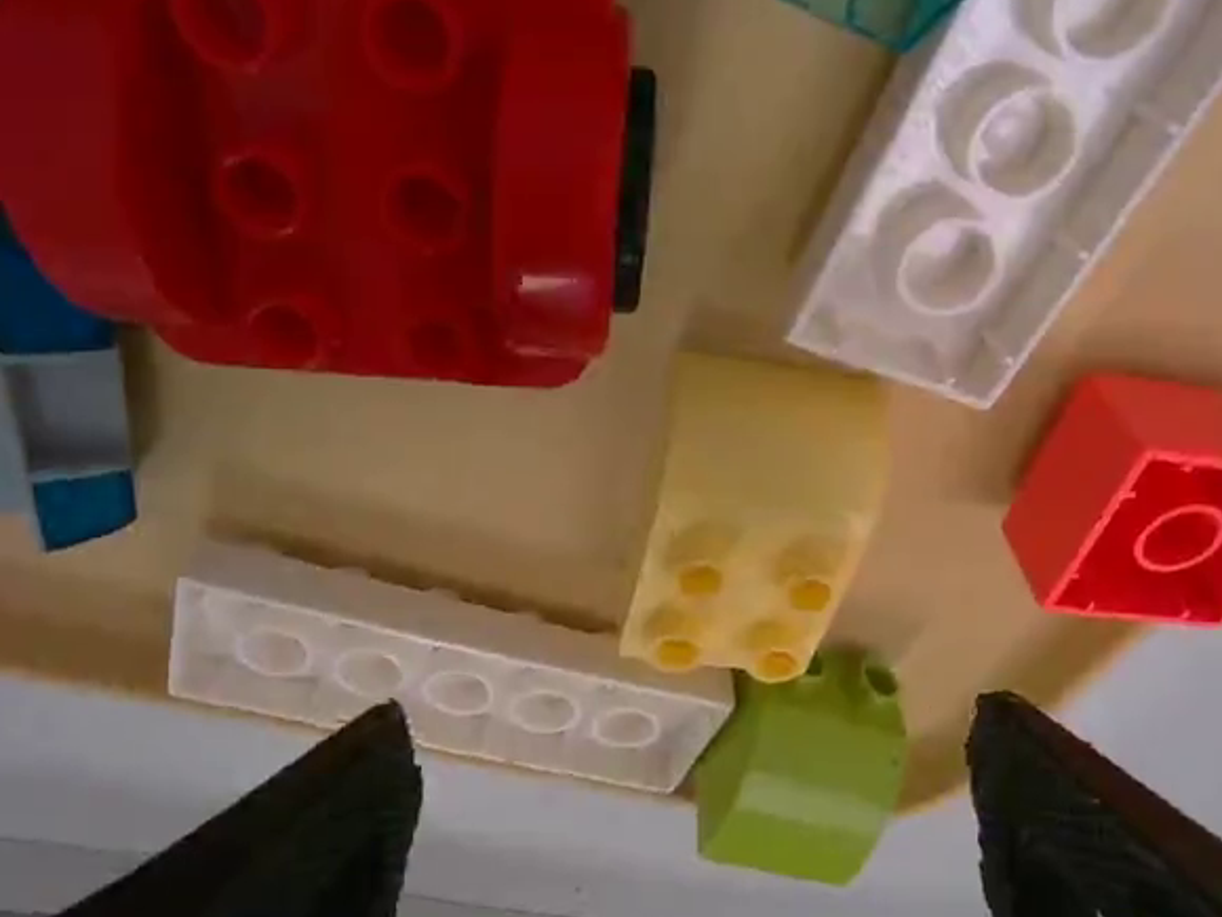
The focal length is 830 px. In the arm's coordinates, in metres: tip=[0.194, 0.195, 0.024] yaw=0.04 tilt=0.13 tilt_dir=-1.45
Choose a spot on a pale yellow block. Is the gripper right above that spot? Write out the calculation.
Pale yellow block: pixel (772, 471)
Spot straight below the gripper: (693, 561)
Offset right in the picture: about 0.011 m
Offset up in the picture: about 0.015 m
Picture right, in the arm's axes = (cos(yaw), sin(yaw)) = (cos(0.04), sin(0.04)) = (0.999, 0.040)
Picture up, in the arm's axes = (-sin(yaw), cos(yaw)) = (-0.040, 0.999)
Move = offset right * picture right + offset up * picture up = 0.011 * (0.999, 0.040) + 0.015 * (-0.040, 0.999) = (0.010, 0.015) m
New position = tip + move = (0.194, 0.195) + (0.010, 0.015) = (0.204, 0.210) m
Length of the move = sqrt(0.010^2 + 0.015^2) = 0.018 m
Lined up (within 0.02 m)? 0.018 < 0.02, so yes
